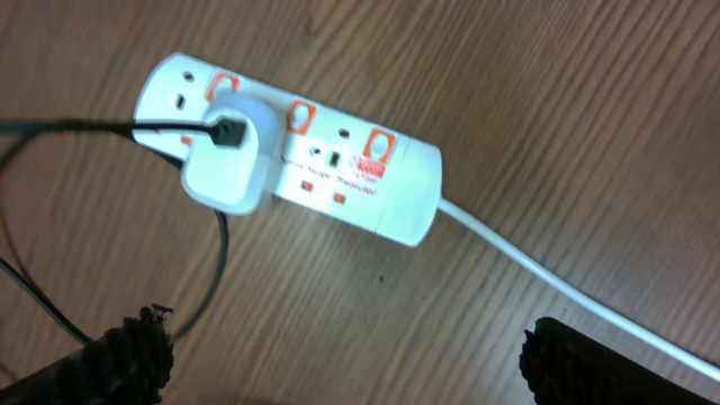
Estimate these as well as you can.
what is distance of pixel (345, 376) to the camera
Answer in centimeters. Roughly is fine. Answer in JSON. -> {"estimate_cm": 27}
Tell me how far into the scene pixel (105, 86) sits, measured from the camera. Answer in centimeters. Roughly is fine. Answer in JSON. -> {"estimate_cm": 27}
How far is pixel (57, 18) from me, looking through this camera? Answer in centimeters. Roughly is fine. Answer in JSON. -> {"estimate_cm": 26}
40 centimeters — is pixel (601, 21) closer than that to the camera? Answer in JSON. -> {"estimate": true}
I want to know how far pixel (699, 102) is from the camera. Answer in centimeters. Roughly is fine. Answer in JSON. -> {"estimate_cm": 24}
